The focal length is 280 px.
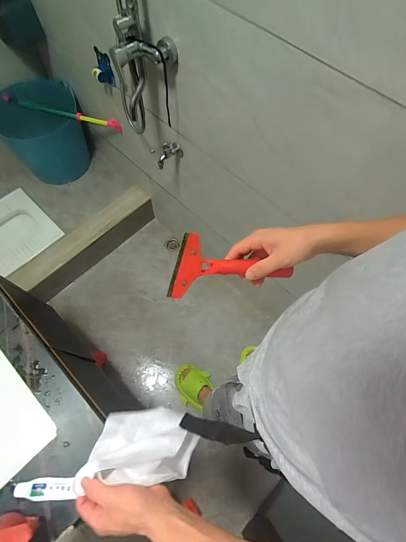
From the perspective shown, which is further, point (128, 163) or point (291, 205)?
point (128, 163)

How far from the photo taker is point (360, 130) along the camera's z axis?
0.572m

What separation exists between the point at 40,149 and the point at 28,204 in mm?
310

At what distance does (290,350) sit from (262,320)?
1.190 metres

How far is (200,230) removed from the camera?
4.598 feet

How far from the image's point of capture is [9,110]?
126.8cm

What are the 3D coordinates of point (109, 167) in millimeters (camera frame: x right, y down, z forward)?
(-547, -609, 1655)

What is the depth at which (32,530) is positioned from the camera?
18.79 inches

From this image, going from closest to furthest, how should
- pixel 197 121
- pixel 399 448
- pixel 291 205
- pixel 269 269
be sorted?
pixel 399 448 < pixel 269 269 < pixel 291 205 < pixel 197 121

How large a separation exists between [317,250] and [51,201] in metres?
1.561

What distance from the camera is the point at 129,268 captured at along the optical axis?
1.612 meters

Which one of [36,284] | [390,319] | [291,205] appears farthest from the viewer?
[36,284]

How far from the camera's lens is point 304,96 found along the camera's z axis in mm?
571

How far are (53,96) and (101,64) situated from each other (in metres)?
0.590

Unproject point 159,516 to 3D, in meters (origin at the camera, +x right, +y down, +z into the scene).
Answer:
(-0.055, 0.312, 0.358)

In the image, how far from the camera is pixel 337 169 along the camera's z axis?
643 millimetres

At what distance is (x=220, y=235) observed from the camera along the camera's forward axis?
54.30 inches

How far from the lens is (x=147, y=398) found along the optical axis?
4.320ft

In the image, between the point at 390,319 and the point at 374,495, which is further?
the point at 390,319

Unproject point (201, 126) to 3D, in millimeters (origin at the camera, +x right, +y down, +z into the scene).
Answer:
(-4, -478, 936)

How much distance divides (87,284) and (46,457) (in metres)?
1.051

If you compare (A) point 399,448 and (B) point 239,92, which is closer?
(A) point 399,448

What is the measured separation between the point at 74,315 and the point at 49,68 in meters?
1.255
